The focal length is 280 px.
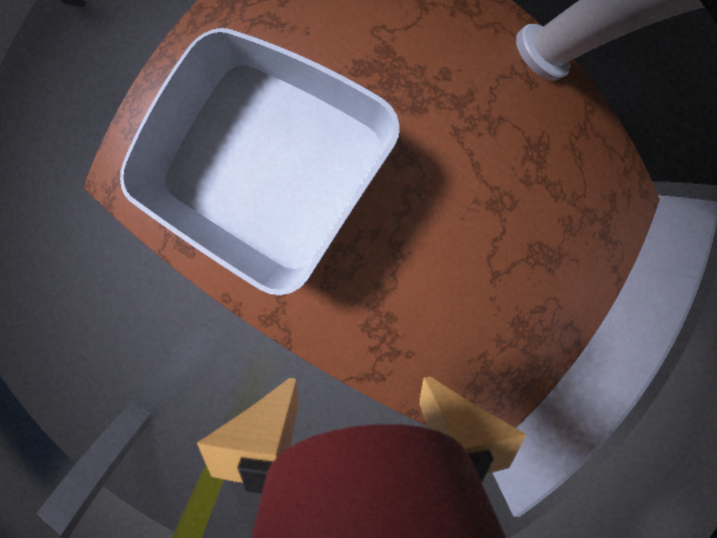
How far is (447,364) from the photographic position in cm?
35.3

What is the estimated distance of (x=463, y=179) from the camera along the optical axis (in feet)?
0.99

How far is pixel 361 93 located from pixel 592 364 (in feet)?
1.68

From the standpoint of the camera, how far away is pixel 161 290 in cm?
125.7

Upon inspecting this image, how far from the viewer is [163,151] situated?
0.796 ft

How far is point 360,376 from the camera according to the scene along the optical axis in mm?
349

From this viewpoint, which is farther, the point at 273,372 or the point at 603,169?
the point at 273,372

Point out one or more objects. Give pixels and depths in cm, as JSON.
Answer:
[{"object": "bin", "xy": [256, 156], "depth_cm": 27.9}]

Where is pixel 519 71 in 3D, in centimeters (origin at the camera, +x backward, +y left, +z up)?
(-27.0, -22.0, 26.6)

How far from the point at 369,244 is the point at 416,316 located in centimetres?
10.5

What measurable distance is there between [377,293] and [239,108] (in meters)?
0.27

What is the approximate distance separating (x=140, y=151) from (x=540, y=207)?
473mm

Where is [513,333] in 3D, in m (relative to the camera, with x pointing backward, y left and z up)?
(-0.350, -0.221, -0.090)

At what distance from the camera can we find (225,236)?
27.9 centimetres

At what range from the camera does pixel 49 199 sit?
3.453 ft

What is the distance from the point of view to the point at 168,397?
1.41 m

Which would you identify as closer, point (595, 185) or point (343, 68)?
point (343, 68)

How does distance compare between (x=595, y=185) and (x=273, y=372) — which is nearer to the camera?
(x=595, y=185)
